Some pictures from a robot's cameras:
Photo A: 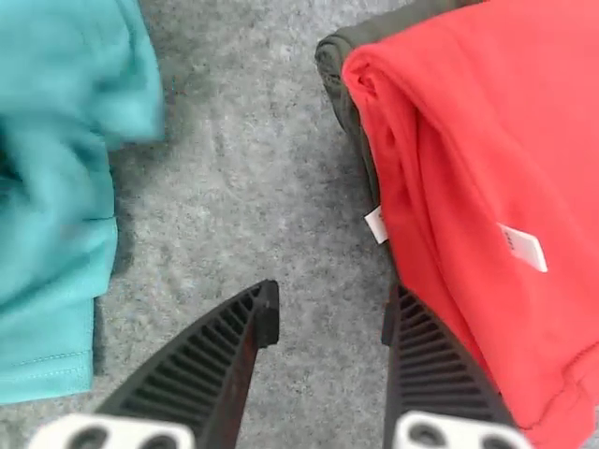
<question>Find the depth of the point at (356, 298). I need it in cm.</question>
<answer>about 20.1 cm</answer>
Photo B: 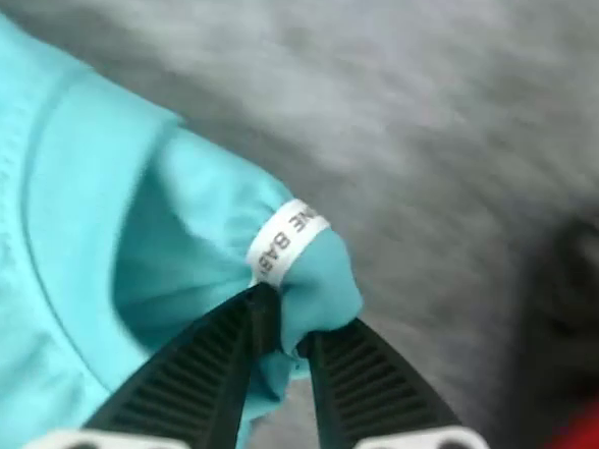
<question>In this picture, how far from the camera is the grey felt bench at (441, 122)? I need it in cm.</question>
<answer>about 11.5 cm</answer>
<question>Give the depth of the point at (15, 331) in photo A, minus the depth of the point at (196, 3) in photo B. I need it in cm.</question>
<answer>8.3 cm</answer>
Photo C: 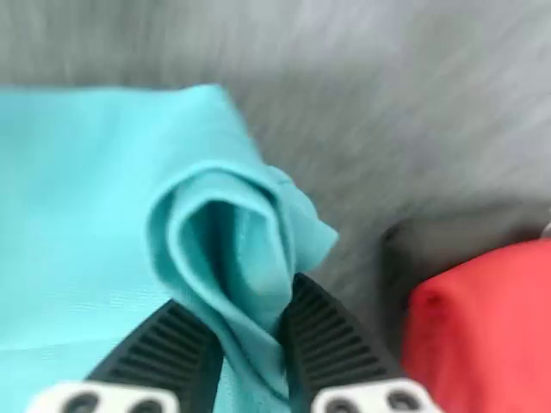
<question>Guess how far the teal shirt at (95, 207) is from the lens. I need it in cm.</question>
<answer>about 17.2 cm</answer>
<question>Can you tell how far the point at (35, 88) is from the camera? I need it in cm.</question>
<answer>about 17.9 cm</answer>
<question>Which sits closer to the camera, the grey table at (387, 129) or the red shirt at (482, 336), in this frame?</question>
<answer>the red shirt</answer>
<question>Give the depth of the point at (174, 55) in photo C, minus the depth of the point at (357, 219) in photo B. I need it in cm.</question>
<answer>6.7 cm</answer>
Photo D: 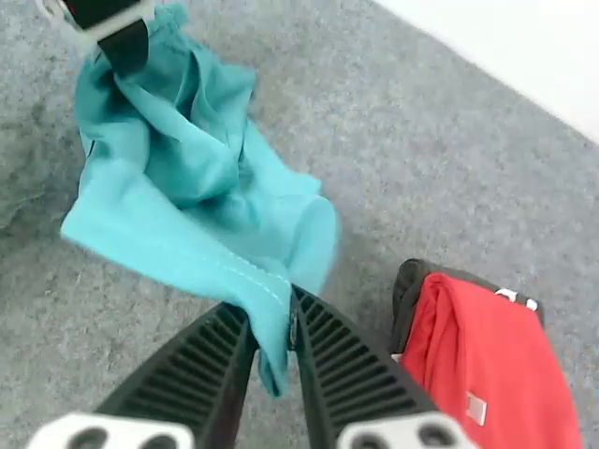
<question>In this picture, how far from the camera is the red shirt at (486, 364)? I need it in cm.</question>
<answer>about 28.0 cm</answer>
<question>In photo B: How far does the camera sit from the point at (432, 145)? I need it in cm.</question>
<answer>about 11.7 cm</answer>
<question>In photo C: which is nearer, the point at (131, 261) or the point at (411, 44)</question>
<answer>the point at (131, 261)</answer>
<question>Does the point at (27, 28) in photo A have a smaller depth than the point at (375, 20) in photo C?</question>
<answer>yep</answer>
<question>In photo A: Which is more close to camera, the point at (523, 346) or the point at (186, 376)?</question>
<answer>the point at (186, 376)</answer>
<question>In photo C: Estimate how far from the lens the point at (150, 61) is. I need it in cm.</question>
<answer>about 18.7 cm</answer>
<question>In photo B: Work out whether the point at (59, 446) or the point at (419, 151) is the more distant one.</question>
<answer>the point at (419, 151)</answer>
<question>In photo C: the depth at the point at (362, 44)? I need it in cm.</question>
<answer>about 20.0 cm</answer>
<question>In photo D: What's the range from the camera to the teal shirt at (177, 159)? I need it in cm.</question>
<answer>about 25.6 cm</answer>
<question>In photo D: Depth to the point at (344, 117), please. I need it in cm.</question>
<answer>about 38.0 cm</answer>
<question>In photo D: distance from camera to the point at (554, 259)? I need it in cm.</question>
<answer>about 41.6 cm</answer>
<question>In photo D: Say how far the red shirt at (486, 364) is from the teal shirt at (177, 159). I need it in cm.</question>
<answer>about 23.8 cm</answer>
